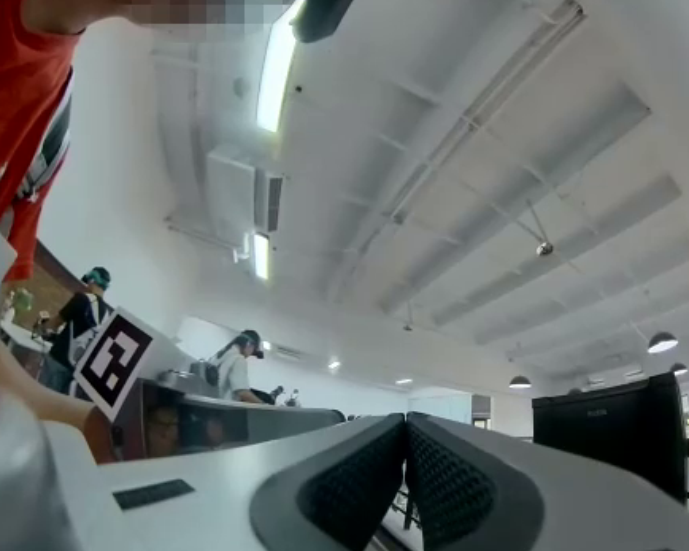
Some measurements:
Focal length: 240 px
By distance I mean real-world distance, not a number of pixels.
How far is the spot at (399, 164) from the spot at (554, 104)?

174 centimeters

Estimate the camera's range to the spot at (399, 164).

249 centimeters

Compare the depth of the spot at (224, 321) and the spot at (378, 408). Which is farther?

the spot at (378, 408)

